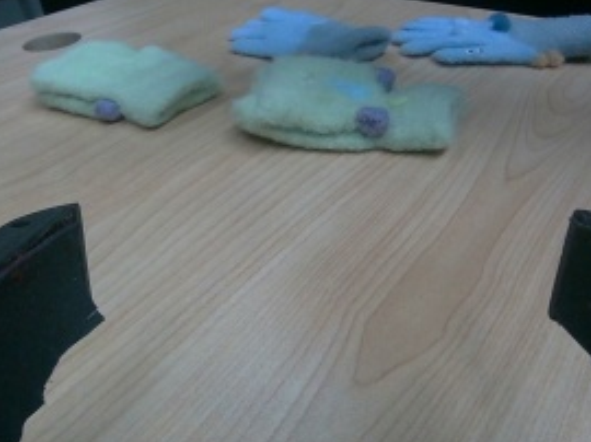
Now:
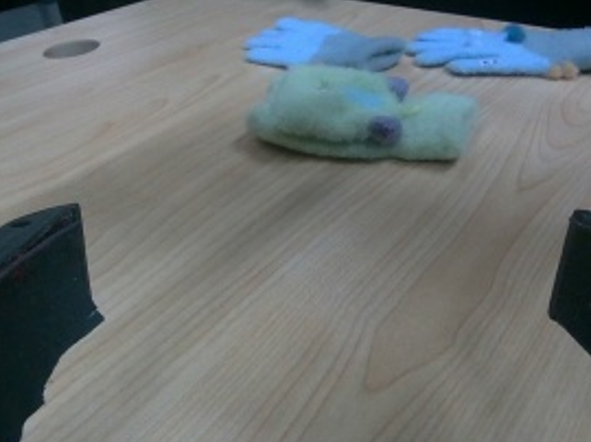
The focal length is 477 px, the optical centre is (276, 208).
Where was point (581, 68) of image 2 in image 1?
[566, 57]
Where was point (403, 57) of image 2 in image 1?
[390, 47]
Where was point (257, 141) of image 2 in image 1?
[243, 133]
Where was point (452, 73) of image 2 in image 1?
[438, 62]
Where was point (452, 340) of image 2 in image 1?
[441, 332]
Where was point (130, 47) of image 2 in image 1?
[112, 39]
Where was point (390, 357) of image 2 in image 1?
[380, 351]
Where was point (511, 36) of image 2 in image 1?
[496, 24]
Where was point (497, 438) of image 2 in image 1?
[488, 430]
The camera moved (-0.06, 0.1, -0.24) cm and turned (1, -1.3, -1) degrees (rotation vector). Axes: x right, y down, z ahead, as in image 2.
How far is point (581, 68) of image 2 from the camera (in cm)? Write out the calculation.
Match in image 1: (566, 57)
Lens distortion: small
With the camera's turn undone = (566, 57) rotated by (-1, 1.3, 1) degrees = (582, 69)
Disparity in x = 582 − 581 = 1 px, too small to triangulate
Depth by eye ≈ 31.2 cm
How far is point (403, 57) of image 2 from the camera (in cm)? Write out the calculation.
Match in image 1: (390, 47)
Lens distortion: small
With the camera's turn undone = (390, 47) rotated by (-1, 1.3, 1) degrees = (404, 57)
Disparity in x = 404 − 403 = 1 px, too small to triangulate
Depth by eye ≈ 35.1 cm
